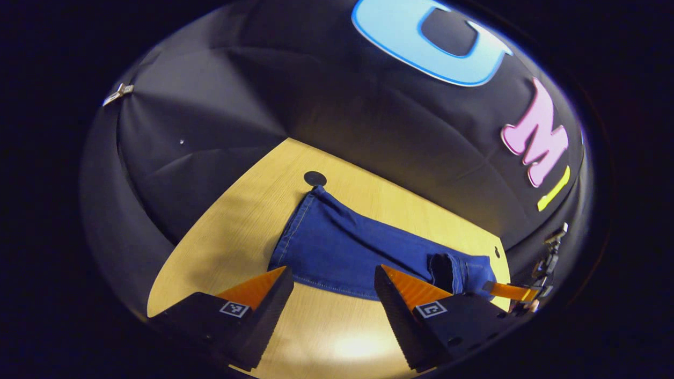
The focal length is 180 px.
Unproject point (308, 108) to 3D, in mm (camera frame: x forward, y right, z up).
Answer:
(338, -63, 203)

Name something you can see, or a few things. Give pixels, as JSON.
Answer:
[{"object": "tabletop", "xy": [335, 339]}]

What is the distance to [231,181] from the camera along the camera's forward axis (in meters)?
0.34

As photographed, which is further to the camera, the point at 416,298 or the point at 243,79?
the point at 243,79

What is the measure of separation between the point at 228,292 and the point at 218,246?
145 mm

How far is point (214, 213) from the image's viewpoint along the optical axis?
0.712 feet

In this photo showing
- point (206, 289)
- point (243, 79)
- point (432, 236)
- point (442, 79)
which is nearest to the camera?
point (206, 289)

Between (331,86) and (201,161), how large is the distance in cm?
35.8

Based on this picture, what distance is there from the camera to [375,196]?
1.307 ft

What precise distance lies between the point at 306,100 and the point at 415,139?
250mm

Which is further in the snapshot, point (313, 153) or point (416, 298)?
point (313, 153)

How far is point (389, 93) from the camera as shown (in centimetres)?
26.0

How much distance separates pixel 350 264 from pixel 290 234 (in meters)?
0.11

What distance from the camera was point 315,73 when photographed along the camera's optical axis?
25.9 centimetres

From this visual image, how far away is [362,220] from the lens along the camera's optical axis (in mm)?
311

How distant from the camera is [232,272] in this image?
0.17m

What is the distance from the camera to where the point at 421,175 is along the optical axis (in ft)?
1.34

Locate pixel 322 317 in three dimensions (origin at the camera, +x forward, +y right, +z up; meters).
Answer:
(0.175, -0.020, -0.201)
